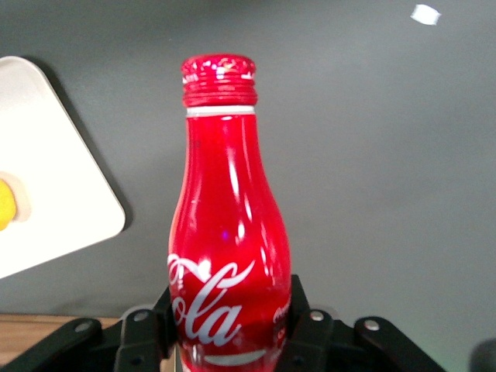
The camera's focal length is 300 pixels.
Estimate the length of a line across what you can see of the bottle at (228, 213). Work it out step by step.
Physical size ≈ 3.9 cm
Edge pixels: (175, 213), (279, 213)
Size in pixels = 279 − 175 = 104 px
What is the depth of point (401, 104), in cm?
41.0
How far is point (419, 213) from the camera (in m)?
0.470
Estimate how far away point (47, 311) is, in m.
0.500
